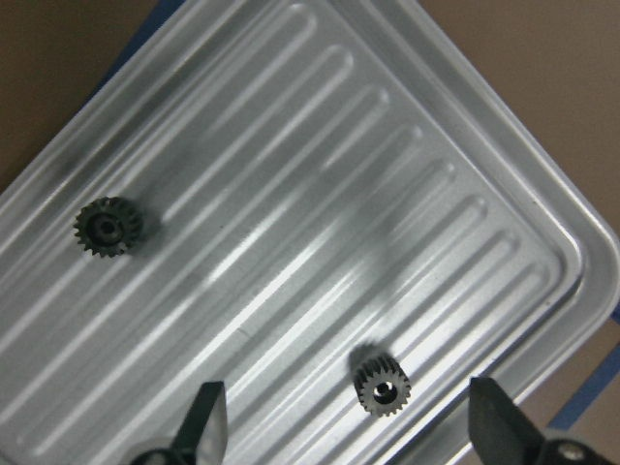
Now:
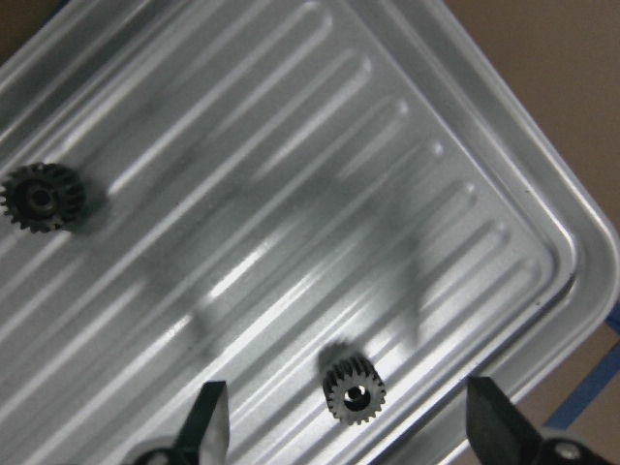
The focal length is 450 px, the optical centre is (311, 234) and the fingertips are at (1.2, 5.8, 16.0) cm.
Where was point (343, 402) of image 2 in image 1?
[373, 397]
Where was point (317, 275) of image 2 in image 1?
[345, 285]
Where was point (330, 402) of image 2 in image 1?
[361, 397]
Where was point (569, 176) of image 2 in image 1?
[571, 189]
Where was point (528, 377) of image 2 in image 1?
[541, 369]
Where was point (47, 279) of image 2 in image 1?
[113, 296]
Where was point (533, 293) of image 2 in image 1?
[543, 294]
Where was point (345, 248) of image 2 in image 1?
[370, 260]
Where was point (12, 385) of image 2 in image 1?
[83, 389]
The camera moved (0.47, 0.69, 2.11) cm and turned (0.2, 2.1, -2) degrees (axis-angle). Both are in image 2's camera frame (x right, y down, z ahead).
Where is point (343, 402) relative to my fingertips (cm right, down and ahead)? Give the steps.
Same point in image 1: (373, 397)
Lens distortion: small
With the camera's turn undone = (373, 397) rotated by (-0.2, -2.1, 2) degrees = (351, 400)
Parallax in x = 351 - 343 = 8 px, too small to triangulate
Depth by eye ≈ 16.5 cm
Right of the camera = (x - centre x) · depth / focal length = (343 - 311) · 16.5 / 450 = 1.2 cm
Down from the camera = (y - centre y) · depth / focal length = (402 - 234) · 16.5 / 450 = 6.2 cm
From the fingertips = (right, down, depth) - fingertips = (1.2, 6.2, 16.5) - (1.2, 5.8, 16.0) = (0.0, 0.4, 0.5) cm
Would the fingertips close on that exact spot? yes
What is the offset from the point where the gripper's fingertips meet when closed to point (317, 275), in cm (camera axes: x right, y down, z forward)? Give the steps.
Same point in image 1: (345, 285)
Lens distortion: small
With the camera's turn undone = (345, 285) rotated by (-0.2, -2.1, 2) degrees = (327, 287)
Parallax in y = 287 - 275 = 12 px
Pixels from centre = 287 - 234 = 53 px
Depth = (focal length · move down - pixels from centre · move ahead) / parallax = (450 · 0.69 - 53 · 2.11) / 12 = (310.5 - 111.83) / 12 = 198.67 / 12 = 16.6 cm
Right of the camera = (x - centre x) · depth / focal length = (317 - 311) · 16.6 / 450 = 0.2 cm
Down from the camera = (y - centre y) · depth / focal length = (275 - 234) · 16.6 / 450 = 1.5 cm
From the fingertips = (right, down, depth) - fingertips = (0.2, 1.5, 16.6) - (1.2, 5.8, 16.0) = (-1.0, -4.3, 0.6) cm
Would the fingertips close on that exact spot? no
